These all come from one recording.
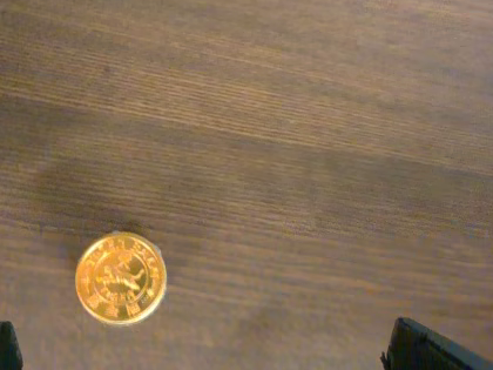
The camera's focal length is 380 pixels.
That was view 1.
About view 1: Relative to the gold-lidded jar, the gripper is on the right.
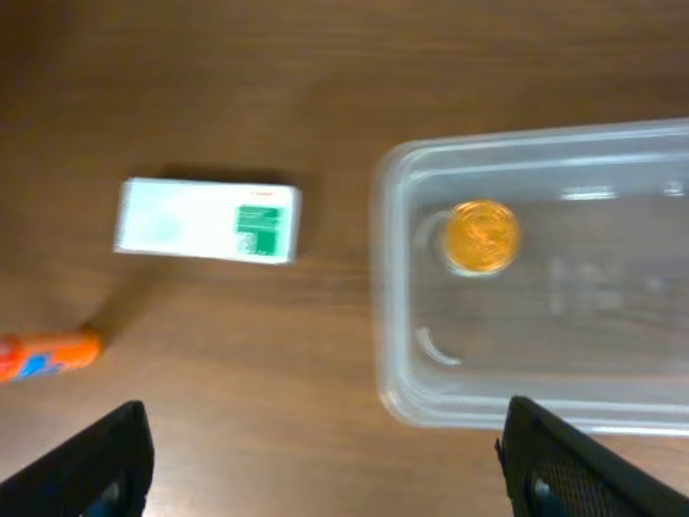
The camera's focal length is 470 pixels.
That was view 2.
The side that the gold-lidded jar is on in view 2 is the right.
